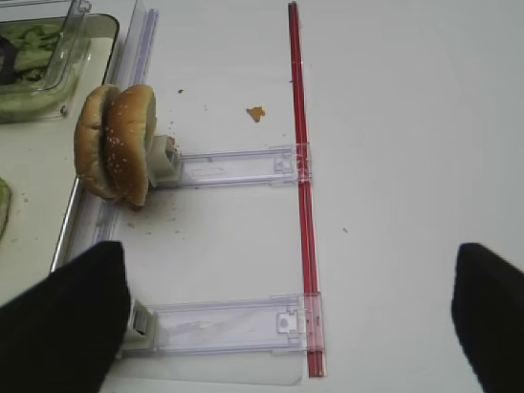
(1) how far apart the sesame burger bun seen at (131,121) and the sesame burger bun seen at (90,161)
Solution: Just about 4.1 cm.
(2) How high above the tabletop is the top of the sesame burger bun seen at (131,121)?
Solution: It reaches 9.6 cm.
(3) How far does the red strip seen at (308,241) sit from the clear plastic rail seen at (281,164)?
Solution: Looks like 7.6 cm.
